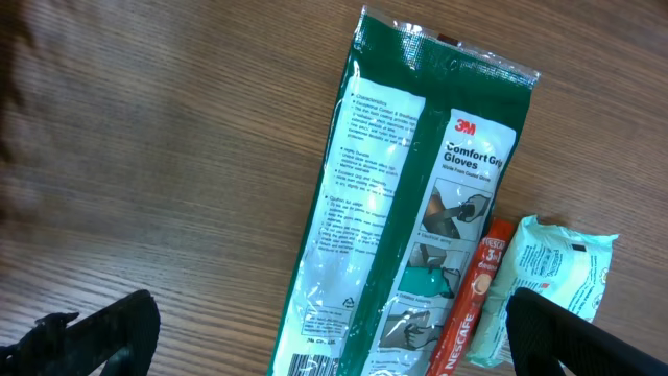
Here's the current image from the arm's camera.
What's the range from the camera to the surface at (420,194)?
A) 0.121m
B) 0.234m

B

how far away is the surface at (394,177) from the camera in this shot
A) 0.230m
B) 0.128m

A

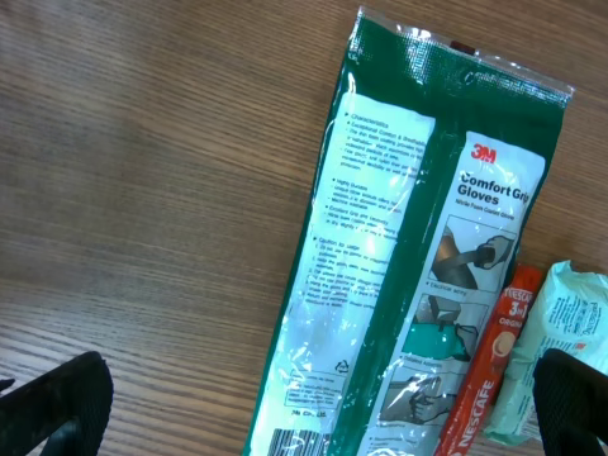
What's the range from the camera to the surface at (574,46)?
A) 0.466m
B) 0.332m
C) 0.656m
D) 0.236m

D

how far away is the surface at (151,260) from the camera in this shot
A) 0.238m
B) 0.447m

A

